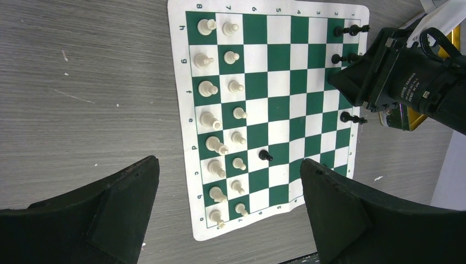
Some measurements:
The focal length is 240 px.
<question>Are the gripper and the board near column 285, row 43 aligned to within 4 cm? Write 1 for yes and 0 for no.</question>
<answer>0</answer>
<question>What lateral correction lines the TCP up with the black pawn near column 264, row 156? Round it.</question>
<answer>Right 5 cm</answer>
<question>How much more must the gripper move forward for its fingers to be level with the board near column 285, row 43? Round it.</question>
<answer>23 cm</answer>
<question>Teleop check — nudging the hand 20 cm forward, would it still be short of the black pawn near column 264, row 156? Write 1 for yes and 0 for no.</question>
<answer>0</answer>
